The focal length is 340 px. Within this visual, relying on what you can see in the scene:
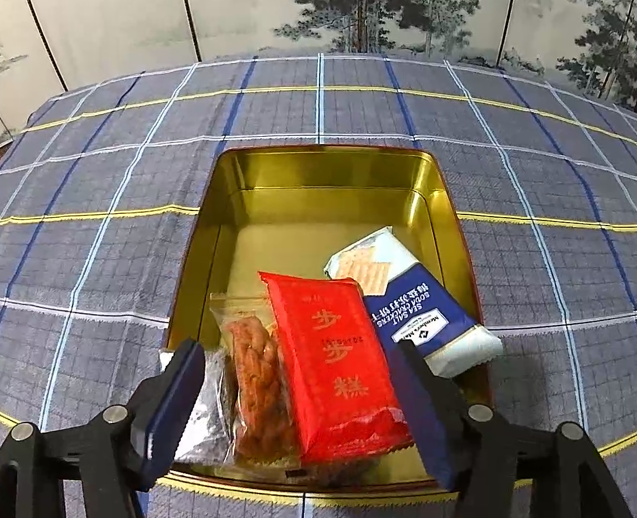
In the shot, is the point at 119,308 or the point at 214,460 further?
the point at 119,308

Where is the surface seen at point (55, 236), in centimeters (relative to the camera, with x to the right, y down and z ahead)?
(-27.1, -2.2, 27.9)

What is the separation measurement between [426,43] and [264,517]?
3.629 feet

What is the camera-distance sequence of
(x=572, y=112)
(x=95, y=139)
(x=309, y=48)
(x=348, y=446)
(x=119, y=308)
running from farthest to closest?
1. (x=309, y=48)
2. (x=572, y=112)
3. (x=95, y=139)
4. (x=119, y=308)
5. (x=348, y=446)

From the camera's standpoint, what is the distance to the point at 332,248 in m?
0.266

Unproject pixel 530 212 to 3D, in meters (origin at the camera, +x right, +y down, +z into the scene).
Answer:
(0.207, -0.044, 0.288)

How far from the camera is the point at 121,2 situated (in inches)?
26.10

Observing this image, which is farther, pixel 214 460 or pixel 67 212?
pixel 67 212

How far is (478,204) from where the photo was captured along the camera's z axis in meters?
0.292

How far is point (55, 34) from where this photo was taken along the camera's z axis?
2.169 ft

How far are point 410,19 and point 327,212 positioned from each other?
0.847 meters

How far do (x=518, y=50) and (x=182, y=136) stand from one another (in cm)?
111.2

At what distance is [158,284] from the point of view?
24.7cm

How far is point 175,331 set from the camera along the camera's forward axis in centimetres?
18.2

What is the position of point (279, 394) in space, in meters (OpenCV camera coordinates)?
(-0.017, 0.063, 0.149)

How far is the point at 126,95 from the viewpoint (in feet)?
1.432

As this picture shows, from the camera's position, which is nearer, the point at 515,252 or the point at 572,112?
the point at 515,252

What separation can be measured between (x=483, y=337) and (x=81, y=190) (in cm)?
40.1

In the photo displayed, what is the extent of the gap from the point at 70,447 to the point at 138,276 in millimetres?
214

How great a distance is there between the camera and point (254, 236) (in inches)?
10.78

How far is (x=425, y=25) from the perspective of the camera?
0.795 meters

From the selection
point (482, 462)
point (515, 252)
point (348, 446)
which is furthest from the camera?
point (515, 252)

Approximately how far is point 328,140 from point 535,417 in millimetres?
314
